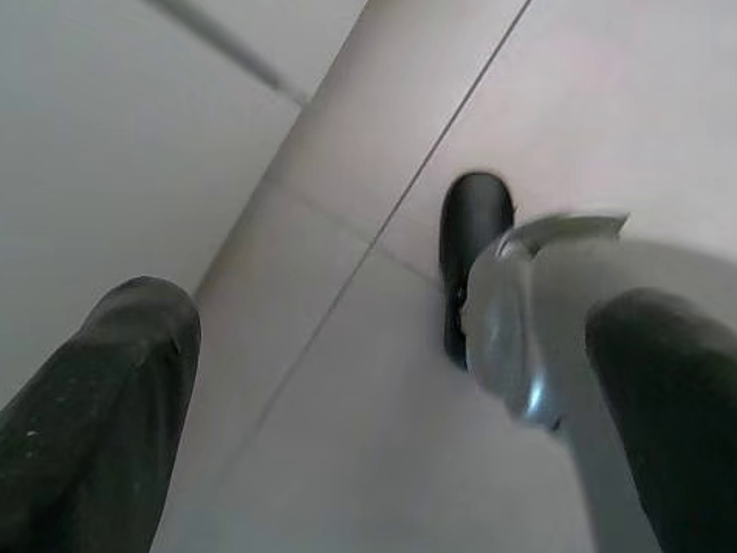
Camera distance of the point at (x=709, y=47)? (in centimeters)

Around 57.4 centimeters.

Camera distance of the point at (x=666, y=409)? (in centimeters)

Around 8.0 centimeters.

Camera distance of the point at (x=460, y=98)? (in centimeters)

Around 60.0 centimeters.

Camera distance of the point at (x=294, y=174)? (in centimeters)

Around 61.8 centimeters.

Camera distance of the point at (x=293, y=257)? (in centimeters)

Around 63.1 centimeters.

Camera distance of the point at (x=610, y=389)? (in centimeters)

Around 9.6 centimeters.

